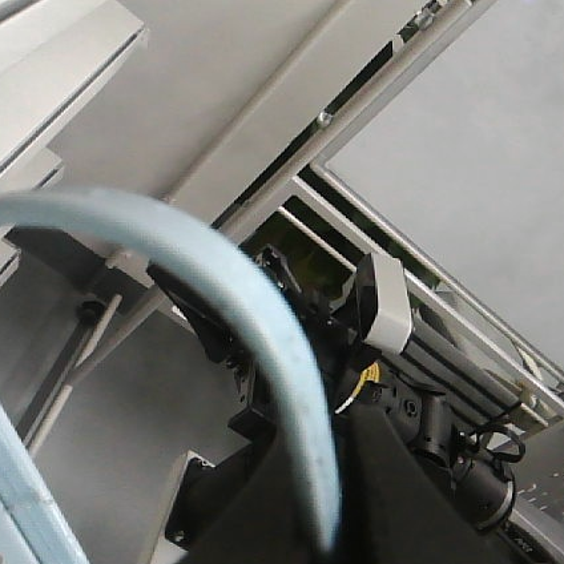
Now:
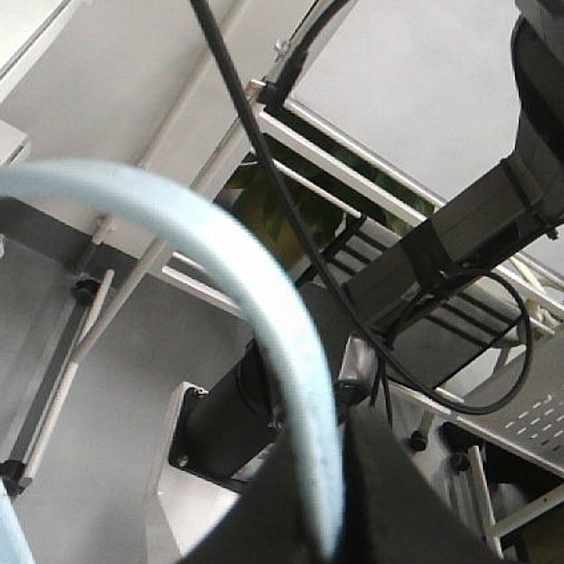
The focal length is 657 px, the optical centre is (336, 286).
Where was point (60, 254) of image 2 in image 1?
[71, 273]
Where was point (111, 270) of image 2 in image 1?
[118, 295]
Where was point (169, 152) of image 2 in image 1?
[196, 192]
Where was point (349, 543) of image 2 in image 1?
on the gripper
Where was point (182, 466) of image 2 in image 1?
[178, 541]
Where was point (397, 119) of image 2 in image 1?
[423, 201]
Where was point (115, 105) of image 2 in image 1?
[151, 141]
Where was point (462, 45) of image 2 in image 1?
[496, 143]
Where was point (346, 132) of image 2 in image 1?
[373, 206]
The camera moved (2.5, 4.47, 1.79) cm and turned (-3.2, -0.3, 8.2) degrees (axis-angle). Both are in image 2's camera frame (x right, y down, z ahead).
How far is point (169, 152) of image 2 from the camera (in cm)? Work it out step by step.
Match in image 1: (196, 192)
Lens distortion: small
With the camera's turn undone = (196, 192) rotated by (3.2, 0.3, -8.2) degrees = (184, 175)
Shift in y = 175 - 152 = 23 px
Pixels from centre = 175 - 286 = -111 px
Depth = (focal length * move down - pixels from centre * move ahead) / shift = (657 * 4.47 - (-111) * 1.79) / 23 = (2936.79 - (-198.69)) / 23 = 3135.48 / 23 = 136.3 cm
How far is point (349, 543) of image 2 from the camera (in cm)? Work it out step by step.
Match in image 1: it moves with the camera, so can't triangulate
Depth ≈ 8.6 cm
